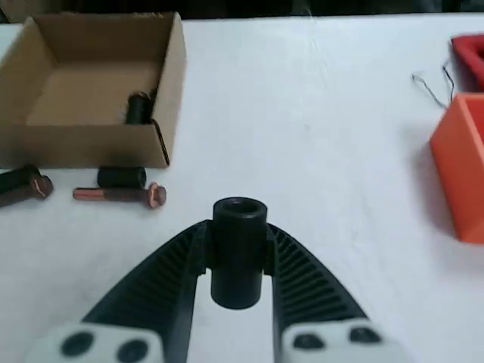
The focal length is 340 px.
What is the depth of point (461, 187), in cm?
25.2
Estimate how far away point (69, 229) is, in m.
0.260
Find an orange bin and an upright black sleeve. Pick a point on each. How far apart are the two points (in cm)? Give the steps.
Orange bin: at (461, 174), depth ~ 25.3 cm
Upright black sleeve: at (238, 258), depth ~ 12.8 cm
Gap in the image plane ~ 16.5 cm
Depth gap = 25.3 - 12.8 = 12.5 cm
Straight-line distance = sqrt(gap in the image plane**2 + depth gap**2) = sqrt(16.5**2 + 12.5**2) = 20.7 cm
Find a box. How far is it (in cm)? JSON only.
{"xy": [170, 84], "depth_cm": 29.6}
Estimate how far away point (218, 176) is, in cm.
28.7
